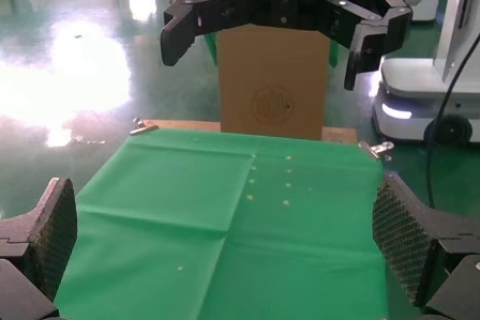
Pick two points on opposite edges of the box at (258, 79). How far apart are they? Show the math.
Real size ≈ 32.6 cm
Edges: (218, 76), (326, 86)
Apparent size = √((326 - 218)² + (86 - 76)²) = 108 px
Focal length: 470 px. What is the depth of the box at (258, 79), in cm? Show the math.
Depth = focal length · real size / apparent size = 470 · 32.6 / 108 = 141.9 cm
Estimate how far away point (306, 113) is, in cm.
146.3
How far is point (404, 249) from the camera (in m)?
0.132
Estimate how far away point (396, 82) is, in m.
1.841
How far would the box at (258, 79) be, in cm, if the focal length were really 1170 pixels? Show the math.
Depth = focal length · real size / apparent size = 1170 · 32.6 / 108 = 353.2 cm
